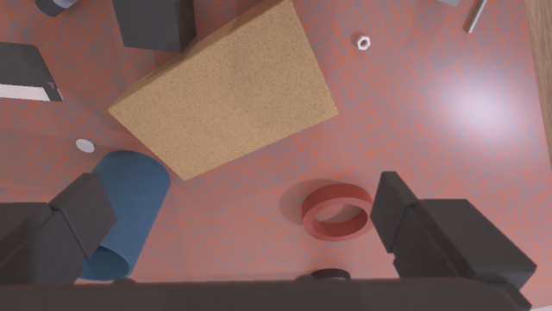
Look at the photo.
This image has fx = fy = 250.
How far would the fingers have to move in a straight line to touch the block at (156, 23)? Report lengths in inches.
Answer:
5 inches, roughly.
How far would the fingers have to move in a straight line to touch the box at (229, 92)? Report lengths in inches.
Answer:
4 inches, roughly.
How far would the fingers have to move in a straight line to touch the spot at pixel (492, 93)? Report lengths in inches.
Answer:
11 inches, roughly.
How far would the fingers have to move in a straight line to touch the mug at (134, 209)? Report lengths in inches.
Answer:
8 inches, roughly.
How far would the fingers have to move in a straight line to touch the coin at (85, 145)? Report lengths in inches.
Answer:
11 inches, roughly.
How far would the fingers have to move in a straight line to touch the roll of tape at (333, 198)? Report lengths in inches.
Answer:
9 inches, roughly.
